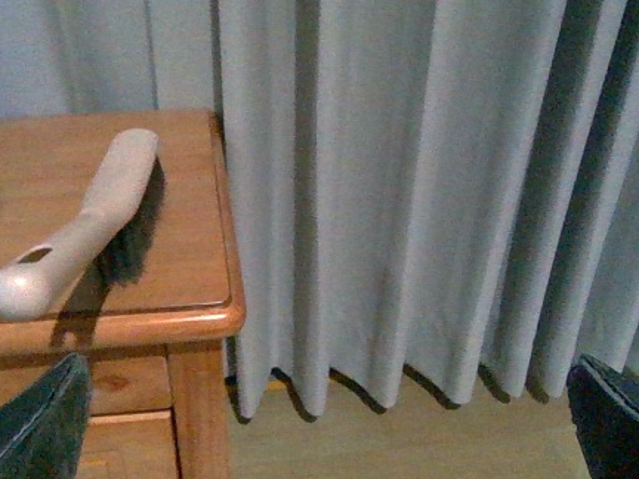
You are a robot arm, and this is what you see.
Input: How far into the scene is the surface at (605, 472), counting from the camera? Tell me briefly.
Output: Looks like 9.3 cm.
Input: Work out how far the surface at (153, 104) is from the camera's viewpoint. Tell me briefly.
Output: About 72.6 cm.
Input: Could you estimate how far the surface at (422, 306) is from the camera? Tell me briefly.
Output: Somewhere near 96.4 cm.
Input: Farther one, the surface at (422, 231) or the surface at (148, 14)? Answer in a sentence.
Output: It's the surface at (422, 231).
Input: depth of the surface at (272, 416)
Tell me briefly.
Output: About 102.3 cm from the camera.
Input: Please verify whether the lens is less than 50 cm from the surface at (505, 141).
Output: No.
Input: distance from the surface at (505, 141) to the surface at (153, 104)? Answer in a sentence.
Output: My estimate is 45.8 cm.
